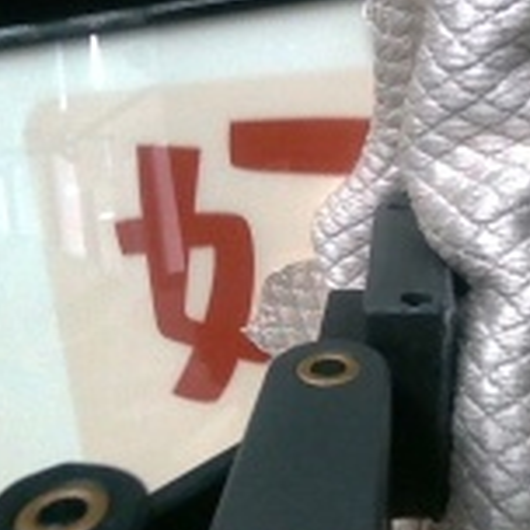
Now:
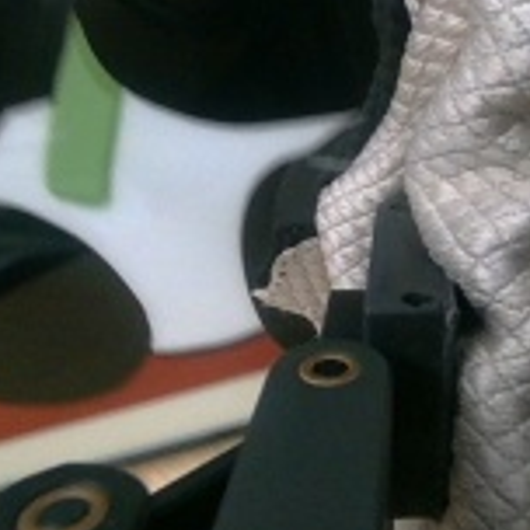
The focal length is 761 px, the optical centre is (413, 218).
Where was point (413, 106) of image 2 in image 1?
moved
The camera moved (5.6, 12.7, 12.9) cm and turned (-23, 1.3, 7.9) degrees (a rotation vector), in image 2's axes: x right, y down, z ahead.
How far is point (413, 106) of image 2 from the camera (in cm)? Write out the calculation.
In image 1: it moved, so can't triangulate
Depth by eye ~ 8.8 cm
